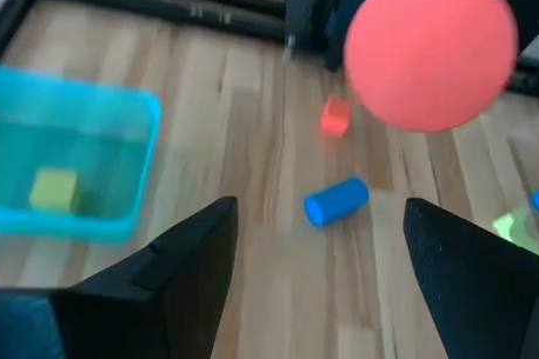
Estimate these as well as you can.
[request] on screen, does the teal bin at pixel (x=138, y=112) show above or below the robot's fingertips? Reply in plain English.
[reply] In the photo, the teal bin at pixel (x=138, y=112) is above the robot's fingertips.
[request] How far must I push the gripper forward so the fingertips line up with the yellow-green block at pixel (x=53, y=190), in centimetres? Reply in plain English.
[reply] In the gripper's forward direction, the gap from the tips to the yellow-green block at pixel (x=53, y=190) measures 18 cm.
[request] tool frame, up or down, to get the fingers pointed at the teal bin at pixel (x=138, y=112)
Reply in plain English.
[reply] In the gripper's frame, pointing straight at the teal bin at pixel (x=138, y=112) requires the gripper to move down.
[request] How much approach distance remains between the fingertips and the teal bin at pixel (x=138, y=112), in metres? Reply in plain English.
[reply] The gripper's remaining advance to be level with the teal bin at pixel (x=138, y=112) is 0.25 m.
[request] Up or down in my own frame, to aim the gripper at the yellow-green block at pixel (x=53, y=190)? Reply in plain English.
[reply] In the gripper frame, pointing straight at the yellow-green block at pixel (x=53, y=190) requires the gripper to move down.
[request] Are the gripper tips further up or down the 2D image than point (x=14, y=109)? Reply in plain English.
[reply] The gripper tips are further down in the 2D image.
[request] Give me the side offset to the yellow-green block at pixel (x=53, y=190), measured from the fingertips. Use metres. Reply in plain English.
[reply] The horizontal offset in the image from the tool tip to the yellow-green block at pixel (x=53, y=190) is 0.21 m left.
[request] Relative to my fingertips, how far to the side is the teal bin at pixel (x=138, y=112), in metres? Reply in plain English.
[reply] The left/right displacement of the teal bin at pixel (x=138, y=112) relative to the tool tip is 0.16 m left.
